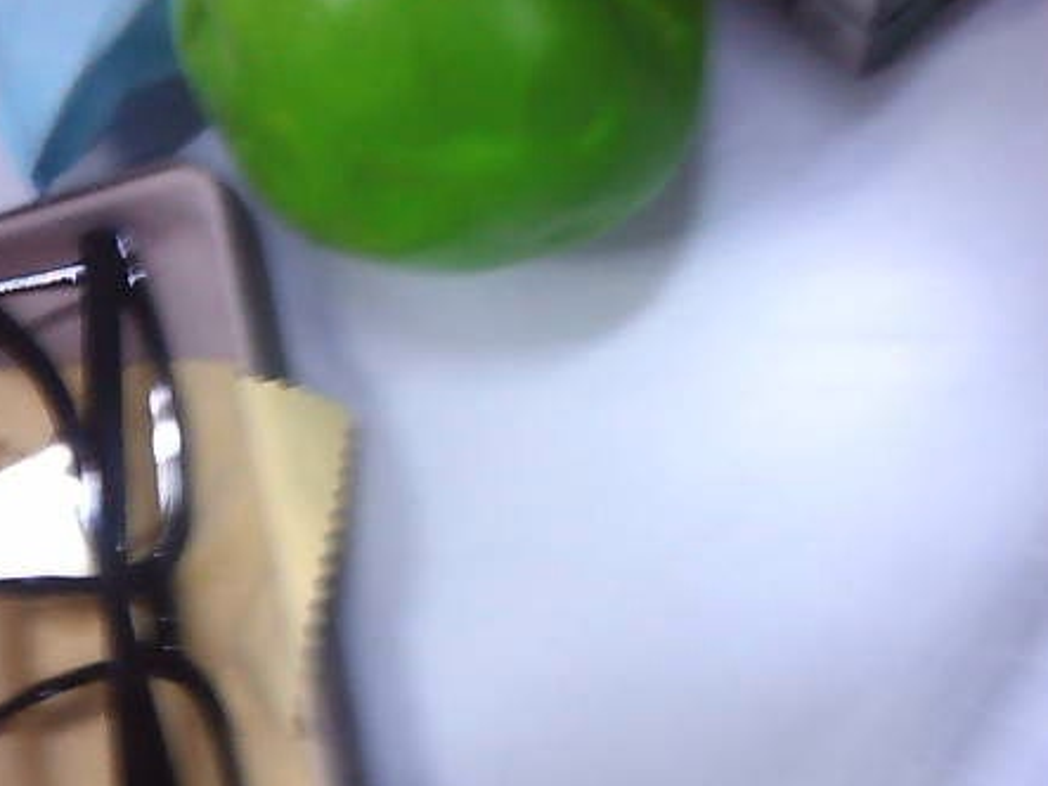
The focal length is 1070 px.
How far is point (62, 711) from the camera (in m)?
0.18
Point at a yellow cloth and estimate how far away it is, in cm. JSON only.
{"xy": [282, 550], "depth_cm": 18.6}
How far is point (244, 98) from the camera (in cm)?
14.7
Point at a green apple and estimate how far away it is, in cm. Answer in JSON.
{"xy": [448, 36], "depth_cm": 13.0}
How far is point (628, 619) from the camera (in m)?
0.18
